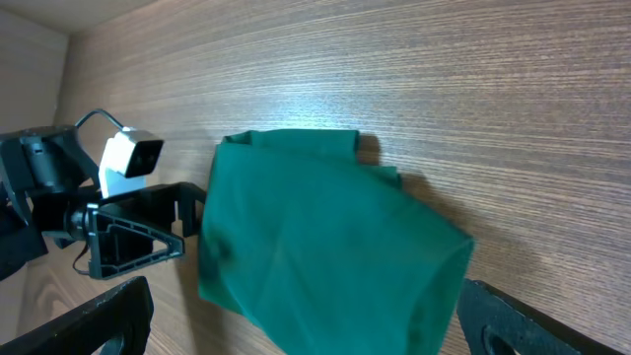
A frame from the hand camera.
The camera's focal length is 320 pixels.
Please say if the green cloth at [333, 259] is on the left or right of the tool.
a: left b: right
b
I need the approach-axis distance from the fingertips to the green cloth at [333, 259].
a: 12.6 centimetres b: 18.6 centimetres
a
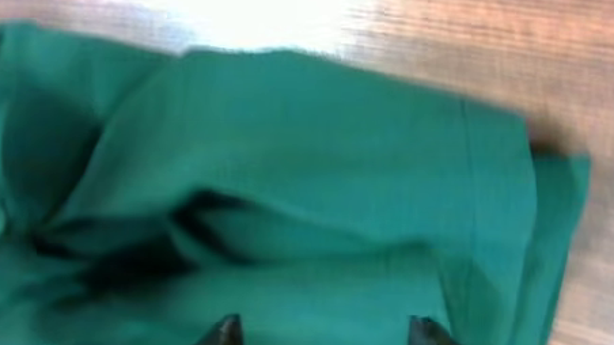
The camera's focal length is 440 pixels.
Please say if the green cloth at [152, 190] is on the left or right of the tool.
a: right b: left
b
I need the approach-axis distance from the fingertips to the green cloth at [152, 190].
a: 13.7 centimetres b: 25.2 centimetres c: 46.4 centimetres
a
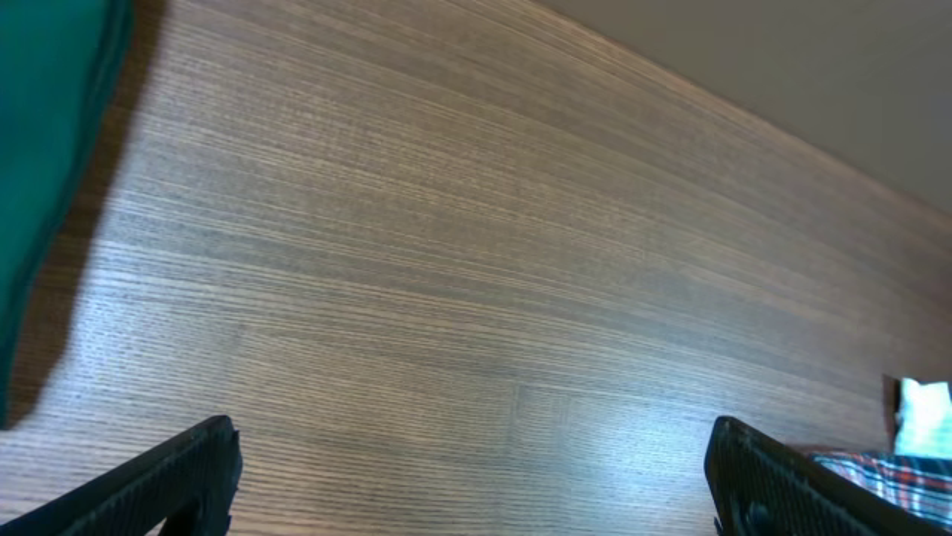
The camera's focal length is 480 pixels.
Please say if the green fabric at [64, 36] is on the left or right of the tool.
a: left b: right
a
I need the approach-axis distance from the fingertips to the green fabric at [64, 36].
a: 3.7 centimetres b: 16.1 centimetres c: 7.8 centimetres d: 1.8 centimetres
b
